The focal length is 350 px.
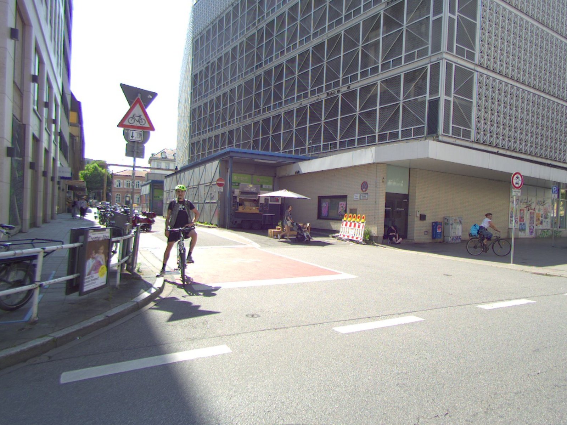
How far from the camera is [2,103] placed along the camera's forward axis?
10149mm

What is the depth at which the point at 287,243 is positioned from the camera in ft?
48.8

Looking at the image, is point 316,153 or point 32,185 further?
point 316,153

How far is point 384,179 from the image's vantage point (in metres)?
18.3

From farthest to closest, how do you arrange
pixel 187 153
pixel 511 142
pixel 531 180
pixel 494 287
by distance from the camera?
1. pixel 187 153
2. pixel 531 180
3. pixel 511 142
4. pixel 494 287

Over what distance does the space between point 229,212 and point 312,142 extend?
26.2 feet

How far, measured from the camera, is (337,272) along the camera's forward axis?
8.76 m

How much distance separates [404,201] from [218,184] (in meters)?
12.3

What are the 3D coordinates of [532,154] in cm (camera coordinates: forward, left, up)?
(2278, -1662, 371)

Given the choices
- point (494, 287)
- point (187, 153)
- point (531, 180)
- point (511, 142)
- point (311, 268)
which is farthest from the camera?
point (187, 153)

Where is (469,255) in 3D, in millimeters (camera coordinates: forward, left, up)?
(13517, -7337, -1615)

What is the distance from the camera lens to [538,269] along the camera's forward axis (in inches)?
416

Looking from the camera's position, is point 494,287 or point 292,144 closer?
point 494,287

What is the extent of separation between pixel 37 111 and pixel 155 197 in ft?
127

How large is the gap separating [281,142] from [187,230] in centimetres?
2221

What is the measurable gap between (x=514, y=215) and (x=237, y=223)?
764 inches

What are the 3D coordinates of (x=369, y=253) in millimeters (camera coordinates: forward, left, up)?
(12944, -3203, -1474)

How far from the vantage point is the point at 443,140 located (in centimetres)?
1858

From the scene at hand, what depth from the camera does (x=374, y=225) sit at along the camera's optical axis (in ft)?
57.6

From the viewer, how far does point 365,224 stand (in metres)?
18.1

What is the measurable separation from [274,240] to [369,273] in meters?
7.79

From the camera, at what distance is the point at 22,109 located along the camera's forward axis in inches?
541
